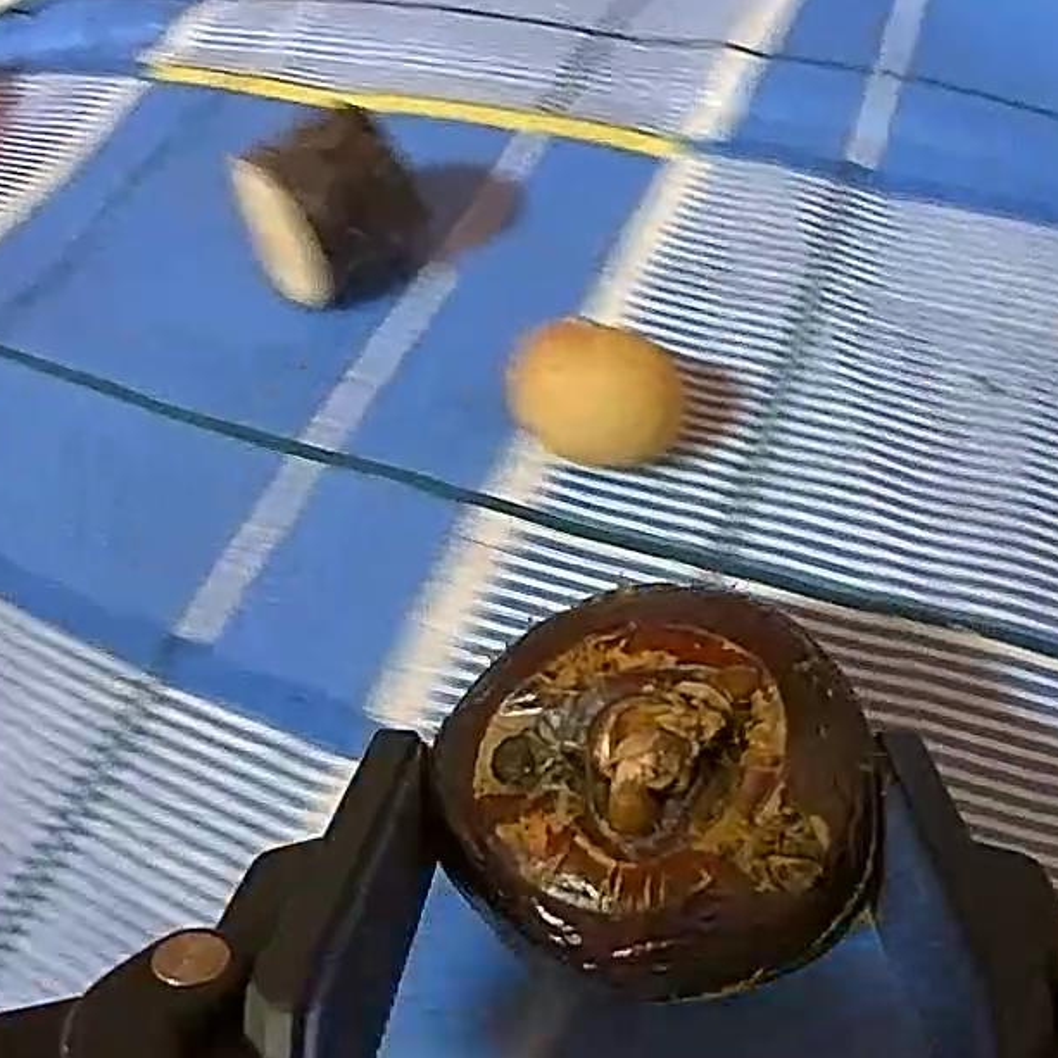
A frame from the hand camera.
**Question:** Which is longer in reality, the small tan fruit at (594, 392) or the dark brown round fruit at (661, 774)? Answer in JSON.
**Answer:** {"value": "dark brown round fruit"}

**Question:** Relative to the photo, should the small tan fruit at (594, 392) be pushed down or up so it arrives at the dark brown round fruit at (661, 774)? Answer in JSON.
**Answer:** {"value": "down"}

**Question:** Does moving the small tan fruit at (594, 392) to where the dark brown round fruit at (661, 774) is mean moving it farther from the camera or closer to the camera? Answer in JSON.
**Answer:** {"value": "closer"}

